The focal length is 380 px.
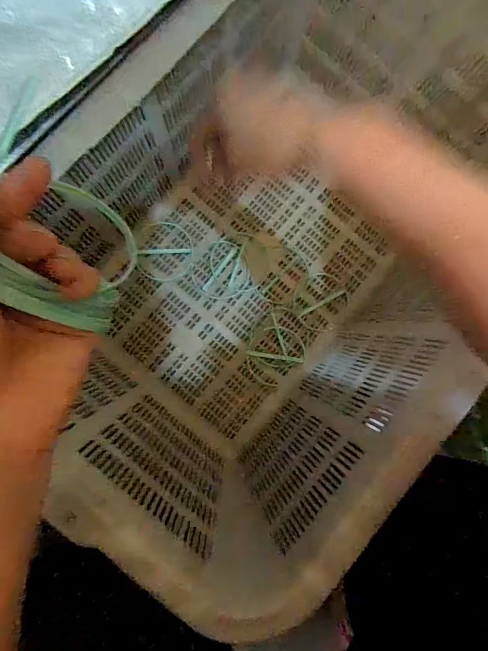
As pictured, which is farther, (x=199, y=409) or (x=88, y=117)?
(x=199, y=409)

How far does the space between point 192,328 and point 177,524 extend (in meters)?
0.287

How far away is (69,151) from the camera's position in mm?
368

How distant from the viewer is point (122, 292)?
1.771 feet

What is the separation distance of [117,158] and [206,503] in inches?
15.25

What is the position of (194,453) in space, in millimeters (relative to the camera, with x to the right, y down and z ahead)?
(-62, 161, 479)

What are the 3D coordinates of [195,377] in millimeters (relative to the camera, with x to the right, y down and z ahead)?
(-71, 76, 558)

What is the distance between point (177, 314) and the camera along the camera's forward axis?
0.560m

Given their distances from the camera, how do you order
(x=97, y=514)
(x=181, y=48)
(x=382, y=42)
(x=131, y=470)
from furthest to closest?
(x=382, y=42) → (x=181, y=48) → (x=131, y=470) → (x=97, y=514)

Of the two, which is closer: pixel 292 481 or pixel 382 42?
pixel 292 481

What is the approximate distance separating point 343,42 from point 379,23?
5.5 centimetres

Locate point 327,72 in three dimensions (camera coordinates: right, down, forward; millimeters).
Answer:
(120, -365, 548)

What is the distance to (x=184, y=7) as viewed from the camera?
1.205 feet

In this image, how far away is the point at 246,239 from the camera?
57.5 centimetres

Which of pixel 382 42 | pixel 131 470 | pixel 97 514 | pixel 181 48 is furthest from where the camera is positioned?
pixel 382 42

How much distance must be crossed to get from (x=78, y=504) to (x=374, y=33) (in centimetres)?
60.2

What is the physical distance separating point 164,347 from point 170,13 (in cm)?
38.6

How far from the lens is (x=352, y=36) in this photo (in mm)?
492

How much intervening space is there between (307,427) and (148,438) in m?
0.184

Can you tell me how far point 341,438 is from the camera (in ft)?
1.233

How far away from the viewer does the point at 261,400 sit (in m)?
0.560

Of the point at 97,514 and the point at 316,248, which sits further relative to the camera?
the point at 316,248

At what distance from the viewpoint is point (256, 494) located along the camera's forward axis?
1.354 feet
